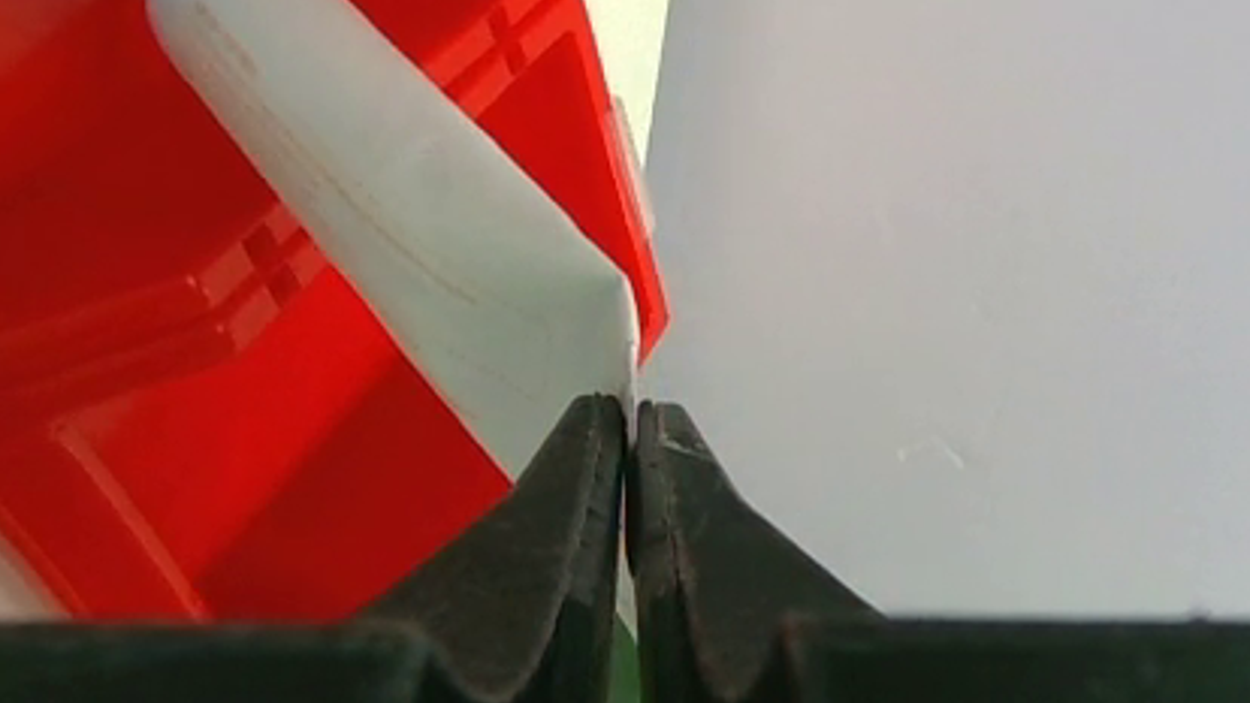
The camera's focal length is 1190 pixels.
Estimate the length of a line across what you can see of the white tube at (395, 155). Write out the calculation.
Physical size ≈ 2.9 cm
Opposite edges: (308, 228), (454, 107)
Size in the image = sqrt((454 - 308)^2 + (228 - 107)^2) = 190 px
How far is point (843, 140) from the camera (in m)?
0.51
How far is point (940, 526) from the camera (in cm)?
47.7
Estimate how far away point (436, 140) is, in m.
0.17
